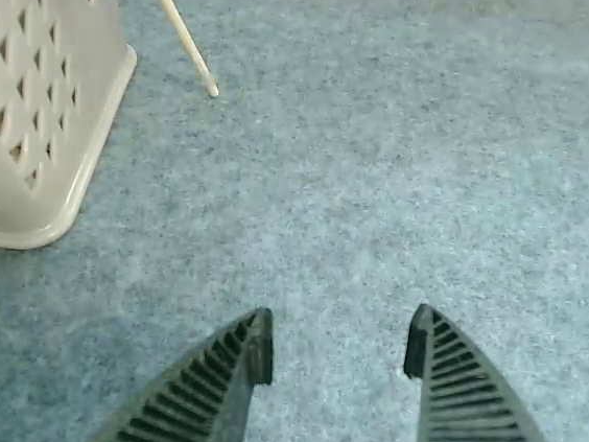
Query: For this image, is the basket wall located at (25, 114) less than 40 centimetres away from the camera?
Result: Yep.
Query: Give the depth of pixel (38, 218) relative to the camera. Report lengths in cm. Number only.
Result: 20.1
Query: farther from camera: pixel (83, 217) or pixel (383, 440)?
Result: pixel (83, 217)
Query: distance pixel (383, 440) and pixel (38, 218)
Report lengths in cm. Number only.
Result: 16.5
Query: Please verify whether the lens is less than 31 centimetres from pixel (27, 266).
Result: Yep.
